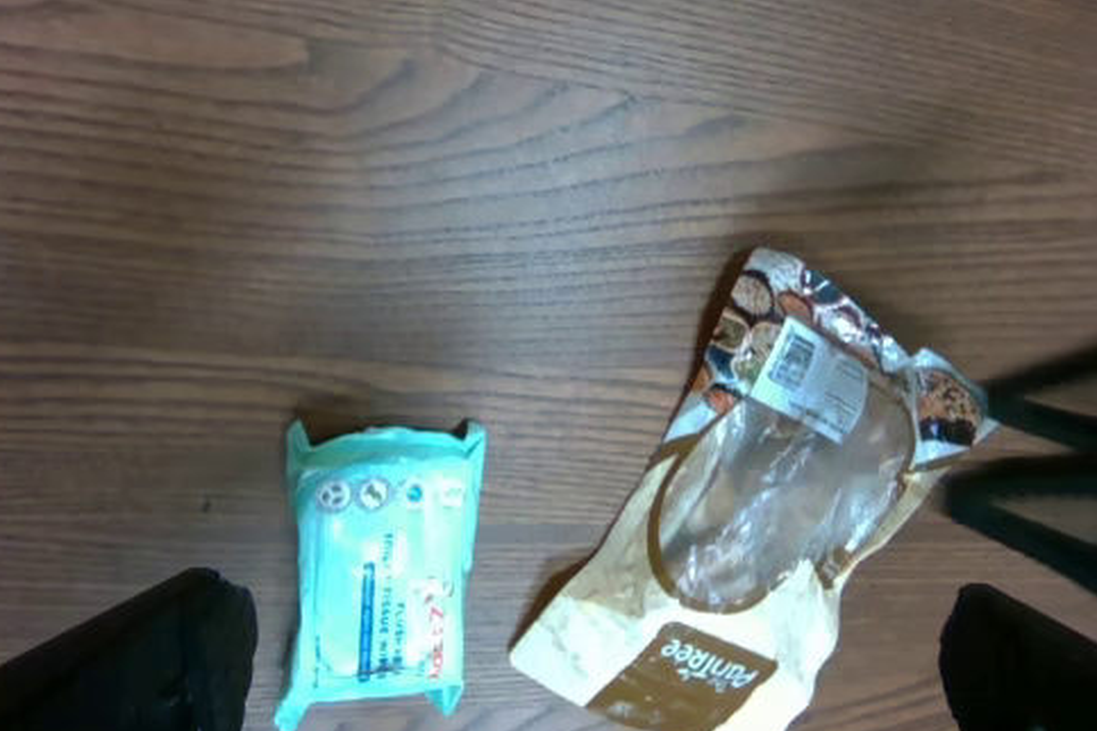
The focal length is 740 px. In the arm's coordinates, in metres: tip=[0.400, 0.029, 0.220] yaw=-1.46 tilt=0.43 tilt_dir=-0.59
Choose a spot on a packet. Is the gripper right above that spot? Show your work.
Packet: at (384, 484)
Spot straight below the gripper: (436, 364)
Offset right in the image ≈ -0.022 m
Offset up in the image ≈ -0.045 m
Image right, in the arm's axes = (cos(yaw), sin(yaw)) = (cos(-1.46), sin(-1.46)) = (0.111, -0.994)
Image up, in the arm's axes = (-sin(yaw), cos(yaw)) = (0.994, 0.111)
Move = offset right × image right + offset up × image up = -0.022 × (0.111, -0.994) + (-0.045) × (0.994, 0.111) = (-0.047, 0.017) m
New position = tip + move = (0.400, 0.029) + (-0.047, 0.017) = (0.353, 0.046) m
Distance to move = √((-0.047)² + 0.017²) = 0.050 m
Lined up (within 0.02 m)? 0.050 ≥ 0.02, so no
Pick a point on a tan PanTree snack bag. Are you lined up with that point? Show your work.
Tan PanTree snack bag: at (682, 639)
Spot straight below the gripper: (436, 364)
Offset right in the image ≈ 0.104 m
Offset up in the image ≈ -0.124 m
Image right, in the arm's axes = (cos(yaw), sin(yaw)) = (cos(-1.46), sin(-1.46)) = (0.111, -0.994)
Image up, in the arm's axes = (-sin(yaw), cos(yaw)) = (0.994, 0.111)
Move = offset right × image right + offset up × image up = 0.104 × (0.111, -0.994) + (-0.124) × (0.994, 0.111) = (-0.112, -0.117) m
New position = tip + move = (0.400, 0.029) + (-0.112, -0.117) = (0.288, -0.088) m
Distance to move = √((-0.112)² + (-0.117)²) = 0.162 m
Lined up (within 0.02 m)? 0.162 ≥ 0.02, so no
